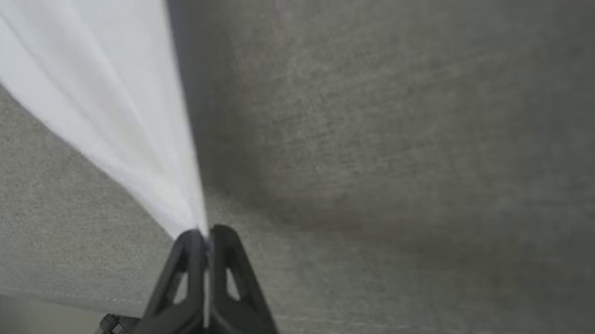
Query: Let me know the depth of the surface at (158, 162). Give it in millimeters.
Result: 120mm
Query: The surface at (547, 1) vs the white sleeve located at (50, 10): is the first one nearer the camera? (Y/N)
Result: Y
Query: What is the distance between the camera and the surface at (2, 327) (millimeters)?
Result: 1277mm
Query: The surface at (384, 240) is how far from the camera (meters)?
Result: 0.114m
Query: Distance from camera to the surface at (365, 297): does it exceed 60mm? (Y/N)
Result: Y
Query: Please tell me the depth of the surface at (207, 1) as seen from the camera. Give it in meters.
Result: 0.113m
